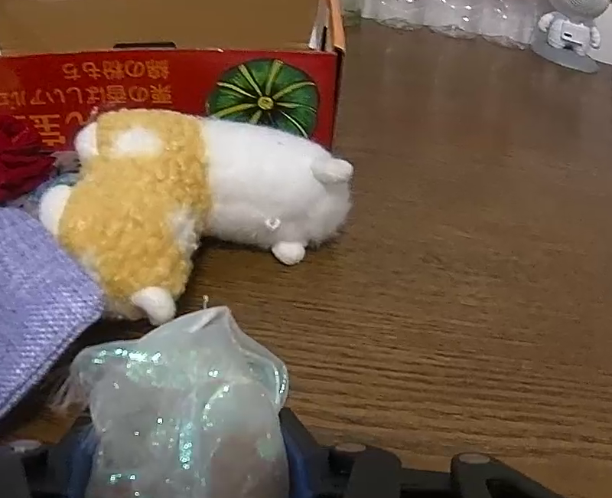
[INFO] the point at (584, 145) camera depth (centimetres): 40
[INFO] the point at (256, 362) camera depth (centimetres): 13
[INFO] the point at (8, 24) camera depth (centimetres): 47
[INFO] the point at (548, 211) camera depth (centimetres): 31
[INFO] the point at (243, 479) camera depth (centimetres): 11
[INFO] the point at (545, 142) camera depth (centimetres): 39
